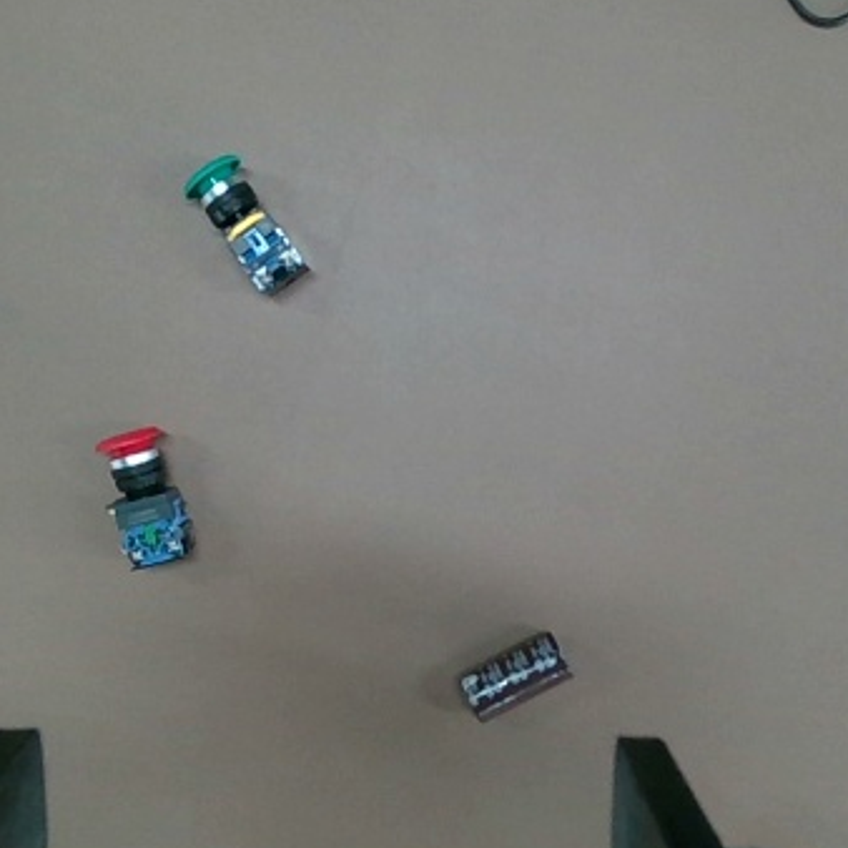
Suppose you drive the end effector forward by 0.3m. Would you still come up short of the small dark component at pixel (528, 668)? (Y/N) -> Y
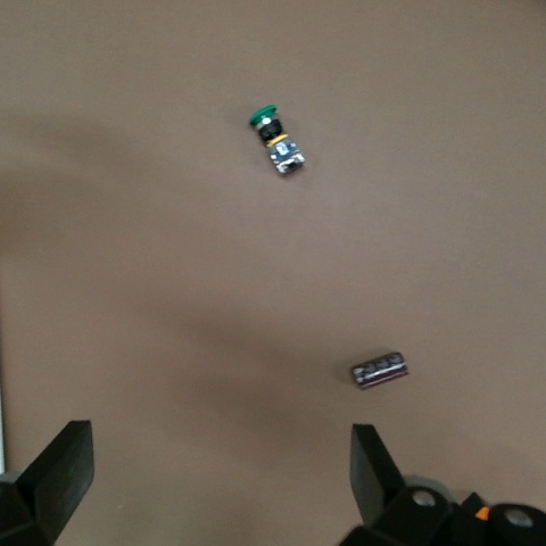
Suppose you drive the end effector forward by 0.83m. Would you still come up short of the small dark component at pixel (385, 369)? (Y/N) -> N
